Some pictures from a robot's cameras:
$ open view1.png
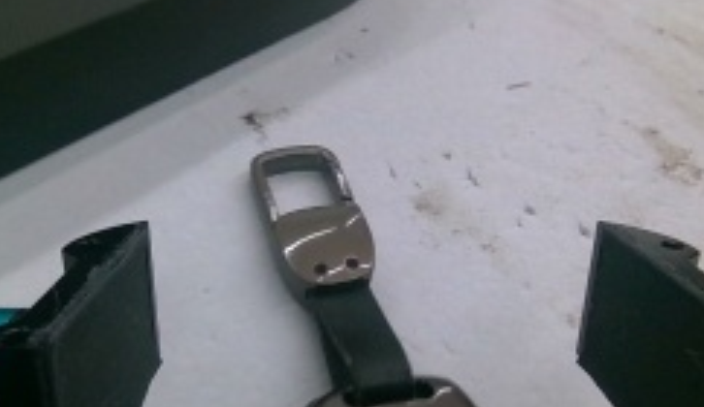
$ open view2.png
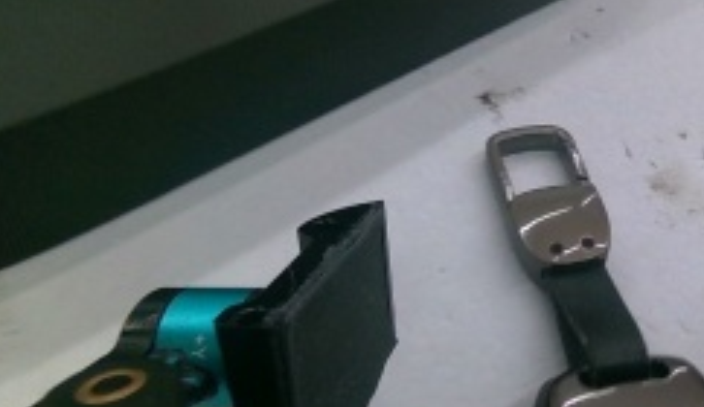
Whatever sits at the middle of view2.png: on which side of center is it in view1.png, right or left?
left
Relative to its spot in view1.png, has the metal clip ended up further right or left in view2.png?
right
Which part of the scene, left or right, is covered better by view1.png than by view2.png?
right
